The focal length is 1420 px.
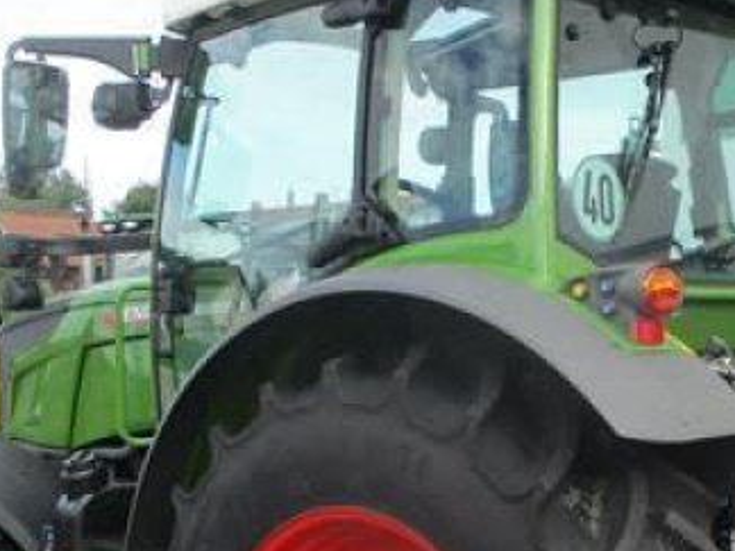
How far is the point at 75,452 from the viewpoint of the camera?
4.47 meters

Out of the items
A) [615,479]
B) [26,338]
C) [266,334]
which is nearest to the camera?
[615,479]

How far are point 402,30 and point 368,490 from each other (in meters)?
1.16

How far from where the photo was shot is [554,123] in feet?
9.70

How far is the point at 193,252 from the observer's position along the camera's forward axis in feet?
13.2

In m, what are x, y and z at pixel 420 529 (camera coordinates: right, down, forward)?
(0.10, 0.47, 2.63)

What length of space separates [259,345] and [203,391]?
189 millimetres

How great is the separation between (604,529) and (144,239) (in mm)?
2299

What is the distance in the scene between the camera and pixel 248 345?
10.1 ft

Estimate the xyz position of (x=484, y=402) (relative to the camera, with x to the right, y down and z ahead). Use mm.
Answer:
(213, 232, 2583)

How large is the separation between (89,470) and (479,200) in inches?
69.2

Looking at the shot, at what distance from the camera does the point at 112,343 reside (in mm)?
4387

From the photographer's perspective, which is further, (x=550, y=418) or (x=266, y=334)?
(x=266, y=334)

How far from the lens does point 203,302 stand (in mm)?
3999

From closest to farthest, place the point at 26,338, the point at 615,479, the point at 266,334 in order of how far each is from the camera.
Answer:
the point at 615,479
the point at 266,334
the point at 26,338

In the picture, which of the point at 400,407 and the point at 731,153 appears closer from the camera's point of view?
the point at 400,407

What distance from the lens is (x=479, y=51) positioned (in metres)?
3.17

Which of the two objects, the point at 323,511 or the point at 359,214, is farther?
the point at 359,214

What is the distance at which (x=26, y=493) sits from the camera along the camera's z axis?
13.7 feet

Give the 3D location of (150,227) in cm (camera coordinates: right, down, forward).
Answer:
(-64, -14, 436)

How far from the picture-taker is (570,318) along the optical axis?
260 centimetres

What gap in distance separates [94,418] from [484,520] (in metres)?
2.15

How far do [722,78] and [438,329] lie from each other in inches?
48.8
